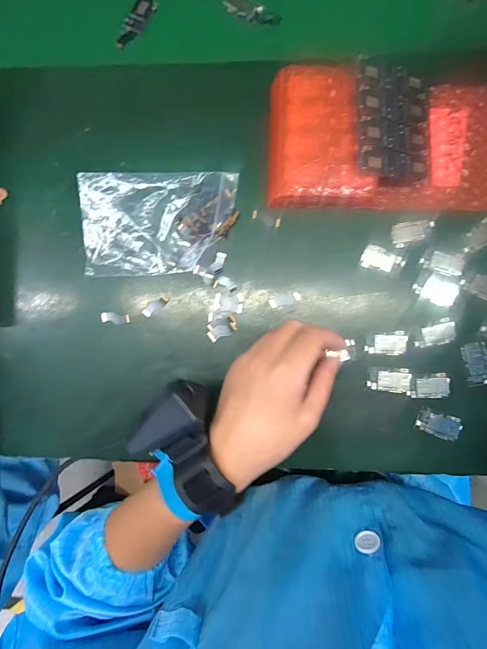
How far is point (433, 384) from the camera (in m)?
0.295
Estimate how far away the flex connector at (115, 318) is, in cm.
31.6
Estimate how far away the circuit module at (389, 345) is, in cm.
29.9
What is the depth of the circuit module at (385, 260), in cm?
29.9
